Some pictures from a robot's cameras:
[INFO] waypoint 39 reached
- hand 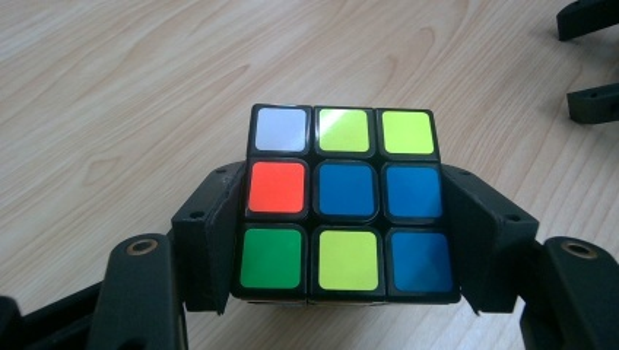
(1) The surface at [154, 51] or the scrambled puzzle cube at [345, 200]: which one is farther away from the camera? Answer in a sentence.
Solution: From the camera's viewpoint, the farther of the surface at [154, 51] and the scrambled puzzle cube at [345, 200] is the surface at [154, 51].
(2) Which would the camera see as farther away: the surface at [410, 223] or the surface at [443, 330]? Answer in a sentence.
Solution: Seen from the camera, of the surface at [410, 223] and the surface at [443, 330] the further one is the surface at [443, 330].
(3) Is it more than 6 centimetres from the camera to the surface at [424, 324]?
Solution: Yes.
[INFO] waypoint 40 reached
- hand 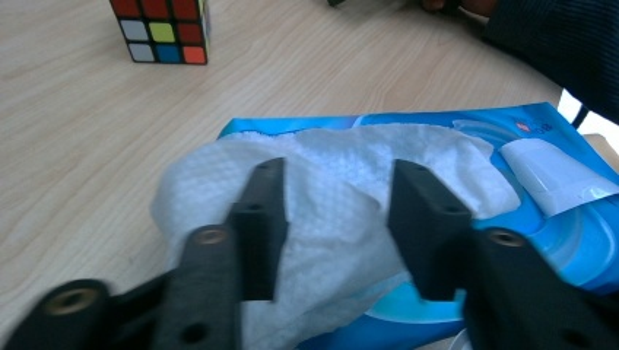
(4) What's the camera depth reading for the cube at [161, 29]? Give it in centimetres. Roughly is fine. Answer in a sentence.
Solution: The cube at [161, 29] appears at a camera distance of 22 centimetres.
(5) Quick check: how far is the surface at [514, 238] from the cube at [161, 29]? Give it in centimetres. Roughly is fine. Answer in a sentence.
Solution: The Euclidean distance from the surface at [514, 238] to the cube at [161, 29] measures 24 centimetres.
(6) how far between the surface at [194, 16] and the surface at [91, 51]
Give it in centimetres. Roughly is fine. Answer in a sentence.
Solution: Measured point to point, the surface at [194, 16] and the surface at [91, 51] are 9 centimetres apart.
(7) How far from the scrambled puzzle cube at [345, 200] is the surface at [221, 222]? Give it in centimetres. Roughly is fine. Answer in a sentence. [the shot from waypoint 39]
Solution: The 3D distance between the surface at [221, 222] and the scrambled puzzle cube at [345, 200] comes to 3 centimetres.
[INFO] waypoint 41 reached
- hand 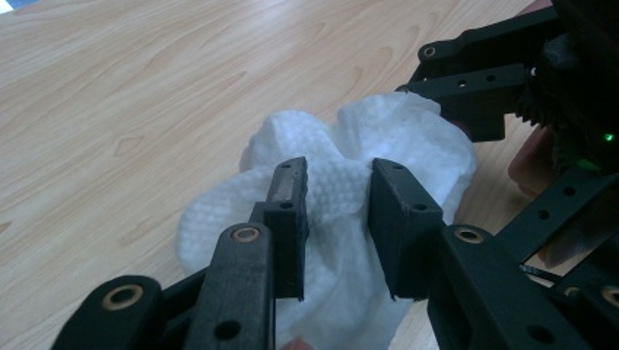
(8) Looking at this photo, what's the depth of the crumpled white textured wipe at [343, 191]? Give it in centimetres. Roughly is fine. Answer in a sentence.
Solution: Relative to the camera, the crumpled white textured wipe at [343, 191] sits at a depth of 9 centimetres.
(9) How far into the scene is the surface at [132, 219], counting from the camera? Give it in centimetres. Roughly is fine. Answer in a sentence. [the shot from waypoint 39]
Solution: The camera is separated from the surface at [132, 219] by 15 centimetres.
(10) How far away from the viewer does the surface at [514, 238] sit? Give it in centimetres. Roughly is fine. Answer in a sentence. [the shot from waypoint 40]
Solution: Relative to the camera, the surface at [514, 238] sits at a depth of 7 centimetres.
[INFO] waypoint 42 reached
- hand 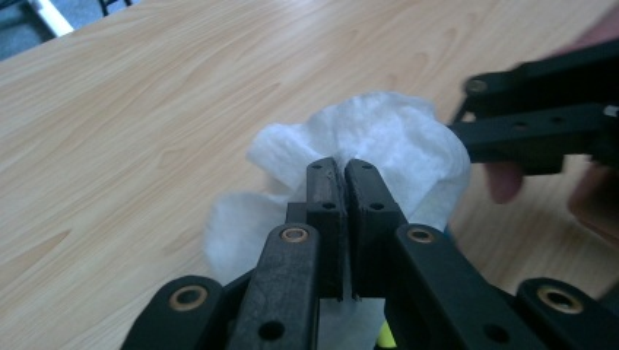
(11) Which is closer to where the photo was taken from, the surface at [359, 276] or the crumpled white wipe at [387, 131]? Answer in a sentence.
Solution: In the depth comparison of the surface at [359, 276] and the crumpled white wipe at [387, 131], the closer one is the surface at [359, 276].
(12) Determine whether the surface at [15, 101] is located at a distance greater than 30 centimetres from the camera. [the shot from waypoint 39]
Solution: No.
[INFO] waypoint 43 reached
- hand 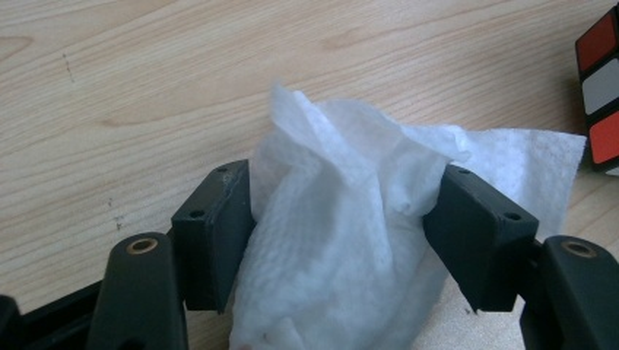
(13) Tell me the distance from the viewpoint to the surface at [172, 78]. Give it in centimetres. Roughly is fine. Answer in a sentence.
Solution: The range from the camera to the surface at [172, 78] is 12 centimetres.
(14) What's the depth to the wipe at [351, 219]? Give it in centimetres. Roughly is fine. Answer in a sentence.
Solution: Looking through the camera, the wipe at [351, 219] is about 8 centimetres away.
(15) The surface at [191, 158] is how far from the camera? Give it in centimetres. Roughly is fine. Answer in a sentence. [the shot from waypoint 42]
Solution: The camera is separated from the surface at [191, 158] by 22 centimetres.
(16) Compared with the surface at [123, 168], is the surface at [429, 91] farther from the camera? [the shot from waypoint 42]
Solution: Yes.
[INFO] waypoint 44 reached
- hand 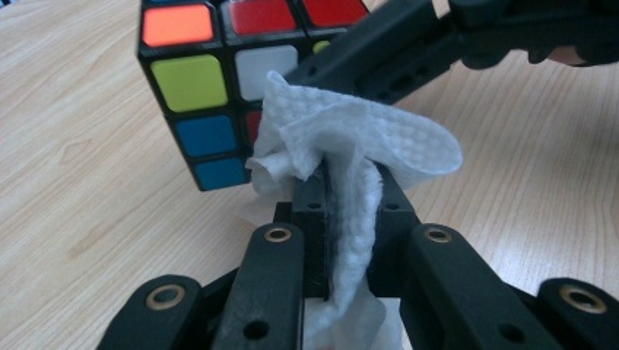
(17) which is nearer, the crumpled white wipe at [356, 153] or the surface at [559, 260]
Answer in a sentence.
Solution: Depth-wise, of the crumpled white wipe at [356, 153] and the surface at [559, 260], the nearer is the crumpled white wipe at [356, 153].
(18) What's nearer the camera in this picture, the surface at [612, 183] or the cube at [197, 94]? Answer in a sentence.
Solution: Of the surface at [612, 183] and the cube at [197, 94], the lower depth value goes to the cube at [197, 94].
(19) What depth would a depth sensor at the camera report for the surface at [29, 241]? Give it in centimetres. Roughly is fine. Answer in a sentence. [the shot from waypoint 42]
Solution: The surface at [29, 241] appears at a camera distance of 19 centimetres.
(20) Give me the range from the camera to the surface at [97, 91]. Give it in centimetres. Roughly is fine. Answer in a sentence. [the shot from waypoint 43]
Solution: The z-distance from the camera to the surface at [97, 91] is 12 centimetres.
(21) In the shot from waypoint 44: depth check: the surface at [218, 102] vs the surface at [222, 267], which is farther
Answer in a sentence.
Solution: As for the surface at [218, 102] and the surface at [222, 267], the farther away is the surface at [222, 267].
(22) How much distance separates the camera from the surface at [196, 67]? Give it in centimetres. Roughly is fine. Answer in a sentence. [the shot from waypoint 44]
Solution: The distance between the lens and the surface at [196, 67] is 7 centimetres.
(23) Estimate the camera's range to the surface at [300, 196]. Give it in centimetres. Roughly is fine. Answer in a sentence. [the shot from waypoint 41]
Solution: From the lens, the surface at [300, 196] is about 8 centimetres away.
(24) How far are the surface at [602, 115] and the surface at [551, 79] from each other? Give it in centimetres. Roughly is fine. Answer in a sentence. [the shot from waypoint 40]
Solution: The straight-line distance between the surface at [602, 115] and the surface at [551, 79] is 6 centimetres.
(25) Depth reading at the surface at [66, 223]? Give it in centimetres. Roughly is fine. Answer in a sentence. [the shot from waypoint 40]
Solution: Seen from the camera, the surface at [66, 223] lies at a depth of 17 centimetres.
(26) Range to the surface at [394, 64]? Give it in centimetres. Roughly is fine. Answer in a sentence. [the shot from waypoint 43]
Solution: Along the camera's viewing axis, the surface at [394, 64] is 13 centimetres out.
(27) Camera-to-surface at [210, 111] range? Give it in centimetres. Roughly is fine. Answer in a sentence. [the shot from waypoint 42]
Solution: Looking through the camera, the surface at [210, 111] is about 24 centimetres away.
